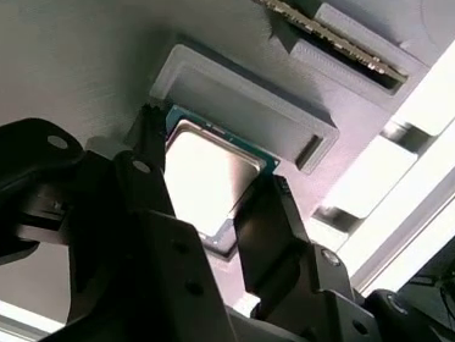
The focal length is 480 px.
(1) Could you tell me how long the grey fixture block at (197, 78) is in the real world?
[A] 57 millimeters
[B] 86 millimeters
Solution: [A]
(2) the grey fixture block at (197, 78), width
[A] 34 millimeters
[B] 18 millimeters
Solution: [B]
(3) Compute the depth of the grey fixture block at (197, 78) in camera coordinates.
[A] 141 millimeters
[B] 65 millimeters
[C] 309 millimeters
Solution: [A]
